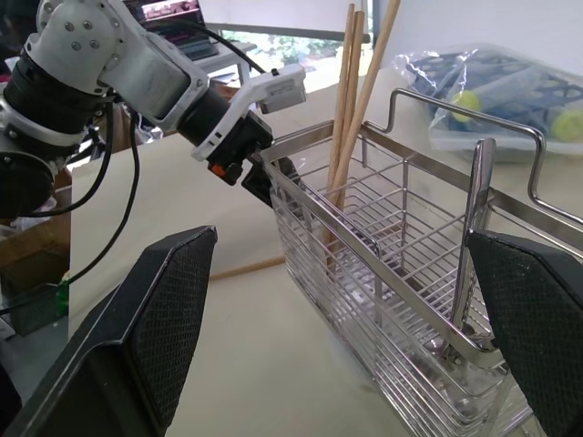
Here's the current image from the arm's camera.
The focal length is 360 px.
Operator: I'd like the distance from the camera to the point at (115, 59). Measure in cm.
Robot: 25.0
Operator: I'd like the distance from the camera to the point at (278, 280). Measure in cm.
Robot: 35.1
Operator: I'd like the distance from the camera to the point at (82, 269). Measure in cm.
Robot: 40.8
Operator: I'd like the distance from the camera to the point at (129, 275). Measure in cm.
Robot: 6.9
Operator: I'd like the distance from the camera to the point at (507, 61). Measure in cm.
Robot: 49.7
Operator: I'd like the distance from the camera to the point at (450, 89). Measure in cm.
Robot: 49.3
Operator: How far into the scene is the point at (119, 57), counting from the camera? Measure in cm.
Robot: 25.0
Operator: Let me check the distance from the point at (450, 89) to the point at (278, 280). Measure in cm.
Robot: 36.3
